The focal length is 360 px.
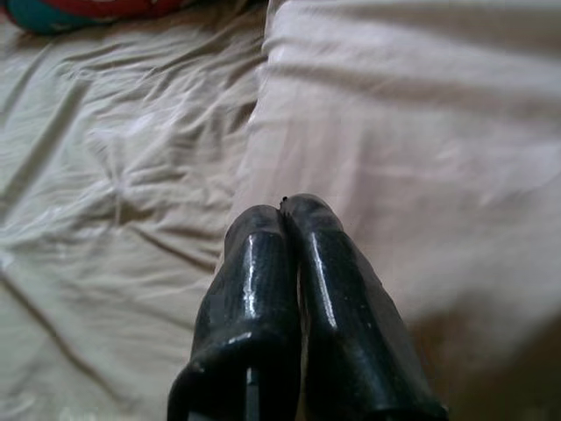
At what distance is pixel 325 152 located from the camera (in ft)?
0.69

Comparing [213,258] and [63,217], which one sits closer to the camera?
[213,258]

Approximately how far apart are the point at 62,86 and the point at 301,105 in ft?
2.10

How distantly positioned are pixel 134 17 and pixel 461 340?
0.96m

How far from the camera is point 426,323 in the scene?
12.6 centimetres

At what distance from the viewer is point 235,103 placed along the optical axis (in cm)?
50.4

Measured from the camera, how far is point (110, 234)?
0.38 m

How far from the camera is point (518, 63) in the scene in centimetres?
21.1

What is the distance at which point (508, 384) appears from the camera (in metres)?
0.12

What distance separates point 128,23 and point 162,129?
515 mm

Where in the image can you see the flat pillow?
(412, 114)

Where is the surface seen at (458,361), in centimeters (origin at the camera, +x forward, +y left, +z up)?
(12.1, -6.2, -5.3)

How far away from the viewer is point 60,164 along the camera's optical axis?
501mm

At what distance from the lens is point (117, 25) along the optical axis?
2.767 ft

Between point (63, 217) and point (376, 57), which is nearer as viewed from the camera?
point (376, 57)

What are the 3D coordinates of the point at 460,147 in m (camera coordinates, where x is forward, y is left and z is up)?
(0.179, -0.094, 0.031)

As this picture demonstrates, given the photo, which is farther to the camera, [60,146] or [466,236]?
[60,146]

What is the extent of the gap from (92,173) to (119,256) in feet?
0.54
